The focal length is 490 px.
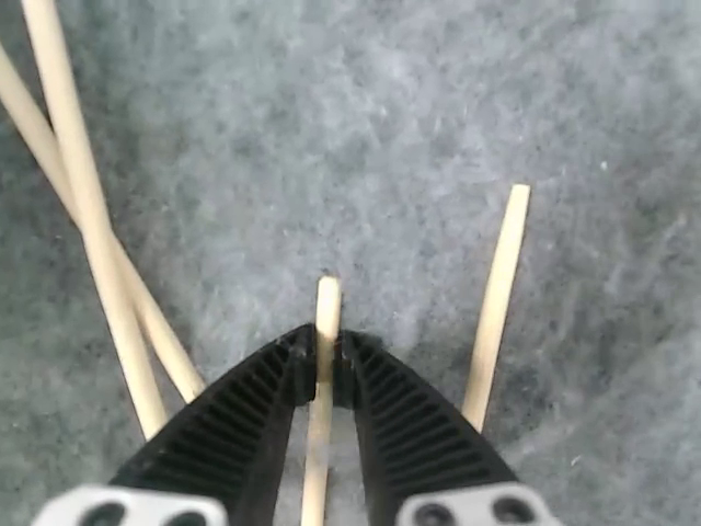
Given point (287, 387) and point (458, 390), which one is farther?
point (458, 390)

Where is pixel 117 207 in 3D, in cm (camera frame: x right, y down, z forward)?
(-5.7, -1.3, 11.7)

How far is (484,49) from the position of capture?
0.11m

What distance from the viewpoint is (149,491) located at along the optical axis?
0.08 metres

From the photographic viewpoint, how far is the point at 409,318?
0.12m

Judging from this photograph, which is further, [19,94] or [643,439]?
[643,439]

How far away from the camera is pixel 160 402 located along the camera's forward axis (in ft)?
0.40

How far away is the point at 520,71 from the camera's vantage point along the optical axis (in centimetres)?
11.5

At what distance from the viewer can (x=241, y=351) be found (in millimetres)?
123

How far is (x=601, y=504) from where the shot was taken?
0.427ft

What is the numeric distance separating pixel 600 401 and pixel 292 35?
0.12 meters

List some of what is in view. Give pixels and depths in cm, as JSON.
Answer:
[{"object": "single chopstick", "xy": [495, 301], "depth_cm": 12.2}]

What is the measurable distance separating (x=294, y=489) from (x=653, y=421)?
9.5 centimetres

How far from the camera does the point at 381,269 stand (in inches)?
4.78

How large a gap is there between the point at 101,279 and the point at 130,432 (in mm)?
40

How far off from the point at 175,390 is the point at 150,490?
0.05 m

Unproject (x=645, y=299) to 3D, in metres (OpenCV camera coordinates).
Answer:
(0.071, 0.009, 0.124)
